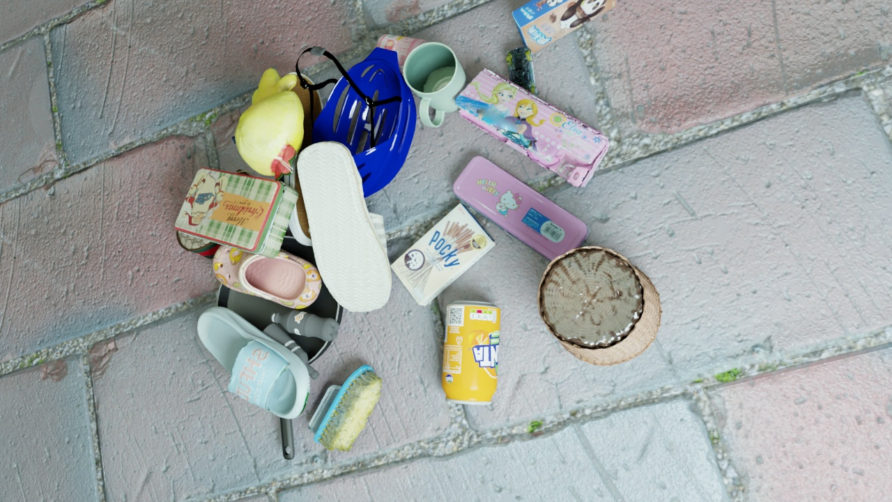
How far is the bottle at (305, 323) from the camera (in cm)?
99.1
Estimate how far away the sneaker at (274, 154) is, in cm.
105.8
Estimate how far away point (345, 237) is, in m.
0.933
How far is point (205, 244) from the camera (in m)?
1.067
